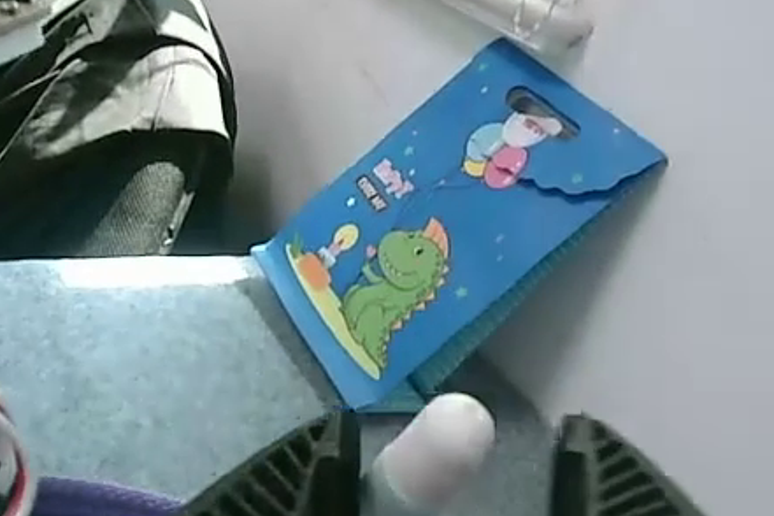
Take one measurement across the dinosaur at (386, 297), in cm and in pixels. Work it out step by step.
Physical size ≈ 9.7 cm
Edge pixels: (356, 340), (440, 223)
Apparent size = √((440 - 356)² + (340 - 223)²) = 144 px
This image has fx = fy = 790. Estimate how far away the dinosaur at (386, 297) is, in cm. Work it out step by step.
Depth = focal length · physical size / apparent size = 790 · 9.7 / 144 = 53.2 cm
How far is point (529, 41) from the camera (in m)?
0.552
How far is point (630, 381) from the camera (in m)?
0.523
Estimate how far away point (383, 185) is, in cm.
57.5
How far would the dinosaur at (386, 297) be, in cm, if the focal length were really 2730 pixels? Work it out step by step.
Depth = focal length · physical size / apparent size = 2730 · 9.7 / 144 = 183.9 cm
